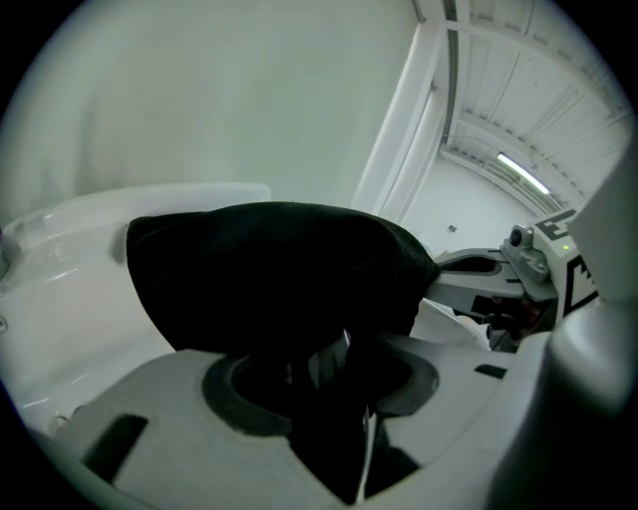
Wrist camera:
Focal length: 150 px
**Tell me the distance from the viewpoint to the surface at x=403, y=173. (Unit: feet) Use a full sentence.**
Relative to the camera, the surface at x=403, y=173 sits at a depth of 5.1 feet.

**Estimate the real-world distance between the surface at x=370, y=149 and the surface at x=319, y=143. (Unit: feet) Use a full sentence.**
distance from the surface at x=370, y=149 to the surface at x=319, y=143 is roughly 1.5 feet

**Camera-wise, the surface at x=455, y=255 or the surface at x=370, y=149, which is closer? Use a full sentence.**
Comparing the surface at x=455, y=255 and the surface at x=370, y=149, the smaller distance from the camera belongs to the surface at x=455, y=255.

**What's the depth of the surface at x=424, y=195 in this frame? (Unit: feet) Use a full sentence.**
From the lens, the surface at x=424, y=195 is about 9.7 feet away.

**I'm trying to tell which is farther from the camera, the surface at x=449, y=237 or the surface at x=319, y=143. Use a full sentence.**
Checking the surface at x=449, y=237 against the surface at x=319, y=143, the farther from the camera turns out to be the surface at x=449, y=237.

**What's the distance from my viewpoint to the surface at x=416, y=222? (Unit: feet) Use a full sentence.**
Measured from the camera, the surface at x=416, y=222 is 10.5 feet away.

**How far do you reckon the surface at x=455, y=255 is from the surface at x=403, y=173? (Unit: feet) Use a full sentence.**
The segment joining the surface at x=455, y=255 and the surface at x=403, y=173 has a length of 6.2 feet.

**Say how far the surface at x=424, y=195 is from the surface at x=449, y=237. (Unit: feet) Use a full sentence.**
The distance from the surface at x=424, y=195 to the surface at x=449, y=237 is 3.8 feet.

